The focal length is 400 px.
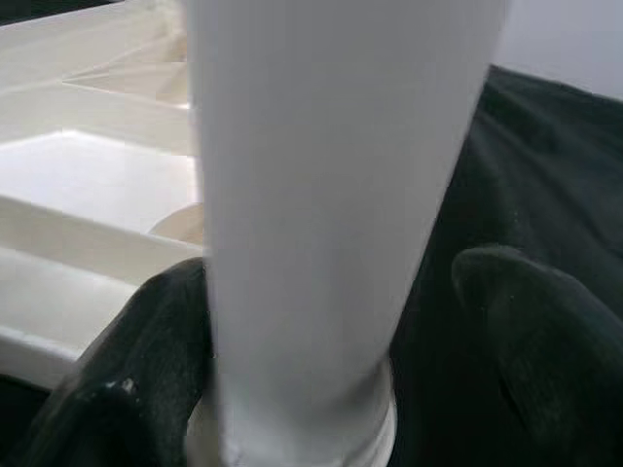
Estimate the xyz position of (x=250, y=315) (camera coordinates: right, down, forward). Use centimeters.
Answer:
(-1.0, 1.4, 6.6)

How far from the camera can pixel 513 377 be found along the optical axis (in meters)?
0.072

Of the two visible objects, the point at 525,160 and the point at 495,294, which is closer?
the point at 495,294

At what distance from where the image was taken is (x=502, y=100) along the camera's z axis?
1.237 ft

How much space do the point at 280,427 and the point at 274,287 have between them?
0.032 meters

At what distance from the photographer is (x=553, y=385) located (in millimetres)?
65

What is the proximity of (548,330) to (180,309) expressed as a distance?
0.207 ft

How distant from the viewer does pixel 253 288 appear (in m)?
0.063

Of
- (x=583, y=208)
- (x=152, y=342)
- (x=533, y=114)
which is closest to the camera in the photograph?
(x=152, y=342)

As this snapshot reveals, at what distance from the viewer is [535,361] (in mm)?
68

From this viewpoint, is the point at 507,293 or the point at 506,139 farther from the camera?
the point at 506,139

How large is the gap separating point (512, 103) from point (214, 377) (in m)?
0.394

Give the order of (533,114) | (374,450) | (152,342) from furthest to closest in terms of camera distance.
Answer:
1. (533,114)
2. (374,450)
3. (152,342)

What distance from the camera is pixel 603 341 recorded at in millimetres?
60

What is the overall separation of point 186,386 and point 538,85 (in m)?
0.504

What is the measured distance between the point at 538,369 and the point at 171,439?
6.2 centimetres

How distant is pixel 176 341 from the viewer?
64mm

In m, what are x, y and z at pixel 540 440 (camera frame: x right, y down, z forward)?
(0.039, 0.035, 0.066)

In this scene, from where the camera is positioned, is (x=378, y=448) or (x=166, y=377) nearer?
(x=166, y=377)

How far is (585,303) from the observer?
66 millimetres

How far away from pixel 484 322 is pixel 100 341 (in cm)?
7.3

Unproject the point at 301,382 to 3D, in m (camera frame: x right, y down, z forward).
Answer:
(-0.002, 0.027, 0.070)

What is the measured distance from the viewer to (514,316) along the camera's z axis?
0.244 ft
